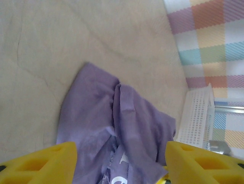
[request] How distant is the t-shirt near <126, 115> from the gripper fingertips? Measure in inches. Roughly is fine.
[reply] 7
